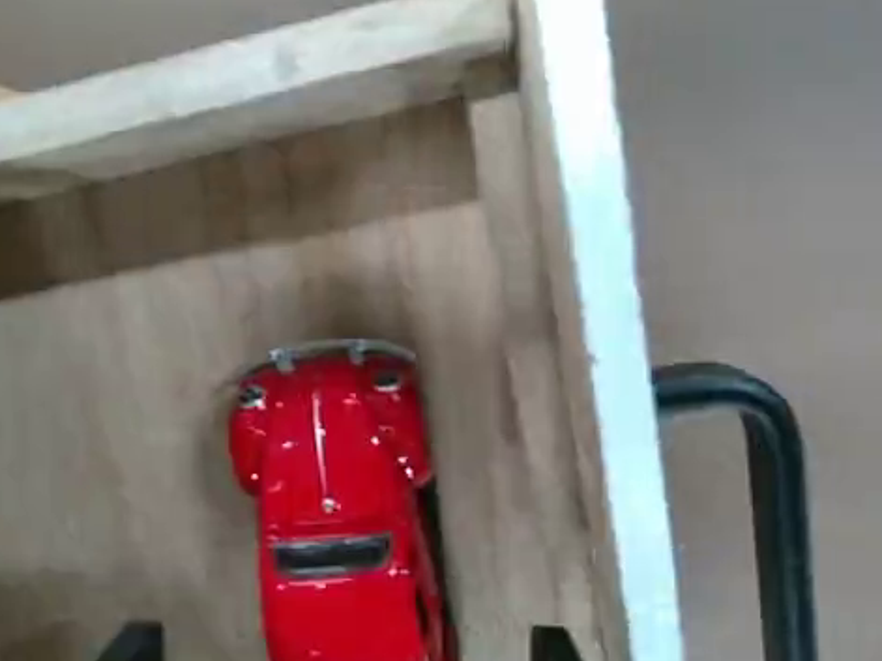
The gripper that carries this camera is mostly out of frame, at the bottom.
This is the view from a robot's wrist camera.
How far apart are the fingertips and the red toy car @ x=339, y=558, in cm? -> Close to 1.9 centimetres.
